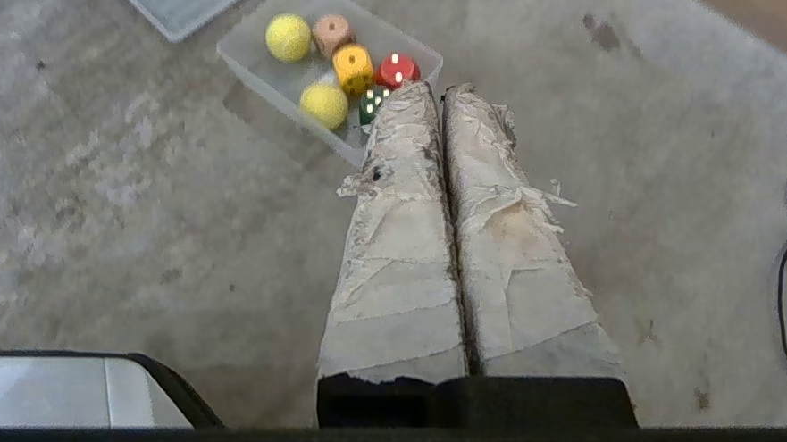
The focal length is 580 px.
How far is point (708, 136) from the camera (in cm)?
75.9
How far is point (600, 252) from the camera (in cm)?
69.2
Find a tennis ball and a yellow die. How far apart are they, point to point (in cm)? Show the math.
Tennis ball: pixel (288, 29), depth ≈ 79.9 cm
Yellow die: pixel (352, 56), depth ≈ 77.9 cm
Gap in the image plane ≈ 9.8 cm
Depth gap = 79.9 − 77.9 = 2.0 cm
Straight-line distance = √(gap in the image plane² + depth gap²) = √(9.8² + 2.0²) = 10.0 cm
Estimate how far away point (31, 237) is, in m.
0.73
